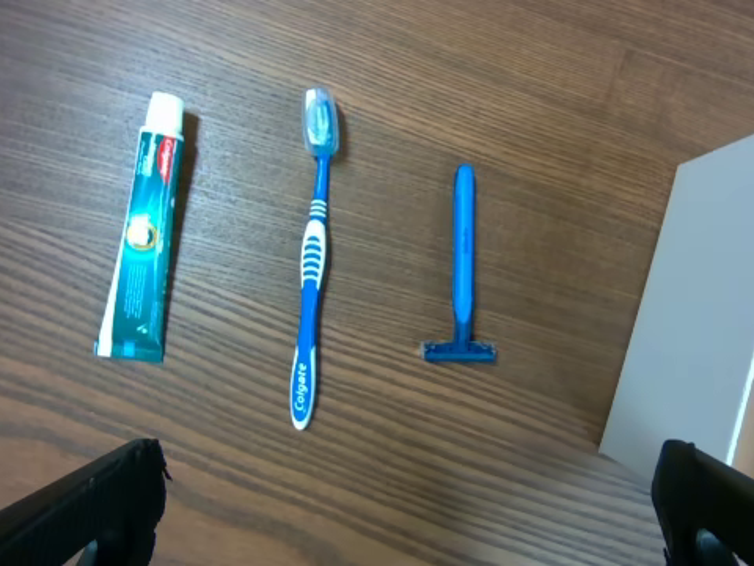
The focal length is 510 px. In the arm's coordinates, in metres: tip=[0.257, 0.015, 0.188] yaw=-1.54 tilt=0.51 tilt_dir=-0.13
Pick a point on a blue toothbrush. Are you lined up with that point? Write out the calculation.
Blue toothbrush: at (314, 258)
Where the gripper would land: (377, 359)
Offset right in the picture ≈ -0.035 m
Offset up in the picture ≈ 0.056 m
Picture right, in the arm's axes = (cos(yaw), sin(yaw)) = (cos(-1.54), sin(-1.54)) = (0.031, -1.000)
Picture up, in the arm's axes = (-sin(yaw), cos(yaw)) = (1.000, 0.031)
Move = offset right * picture right + offset up * picture up = -0.035 * (0.031, -1.000) + 0.056 * (1.000, 0.031) = (0.055, 0.037) m
New position = tip + move = (0.257, 0.015) + (0.055, 0.037) = (0.312, 0.052) m
Distance to move = sqrt(0.055^2 + 0.037^2) = 0.066 m
Lined up (within 0.02 m)? 0.066 >= 0.02, so no
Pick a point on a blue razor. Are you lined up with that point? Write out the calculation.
Blue razor: at (461, 269)
Where the gripper would land: (377, 359)
Offset right in the picture ≈ 0.047 m
Offset up in the picture ≈ 0.052 m
Picture right, in the arm's axes = (cos(yaw), sin(yaw)) = (cos(-1.54), sin(-1.54)) = (0.031, -1.000)
Picture up, in the arm's axes = (-sin(yaw), cos(yaw)) = (1.000, 0.031)
Move = offset right * picture right + offset up * picture up = 0.047 * (0.031, -1.000) + 0.052 * (1.000, 0.031) = (0.053, -0.045) m
New position = tip + move = (0.257, 0.015) + (0.053, -0.045) = (0.310, -0.030) m
Distance to move = sqrt(0.053^2 + (-0.045)^2) = 0.070 m
Lined up (within 0.02 m)? 0.070 >= 0.02, so no
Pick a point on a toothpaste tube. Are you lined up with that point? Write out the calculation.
Toothpaste tube: at (145, 228)
Where the gripper would land: (377, 359)
Offset right in the picture ≈ -0.124 m
Offset up in the picture ≈ 0.070 m
Picture right, in the arm's axes = (cos(yaw), sin(yaw)) = (cos(-1.54), sin(-1.54)) = (0.031, -1.000)
Picture up, in the arm's axes = (-sin(yaw), cos(yaw)) = (1.000, 0.031)
Move = offset right * picture right + offset up * picture up = -0.124 * (0.031, -1.000) + 0.070 * (1.000, 0.031) = (0.066, 0.126) m
New position = tip + move = (0.257, 0.015) + (0.066, 0.126) = (0.323, 0.141) m
Distance to move = sqrt(0.066^2 + 0.126^2) = 0.142 m
Lined up (within 0.02 m)? 0.142 >= 0.02, so no
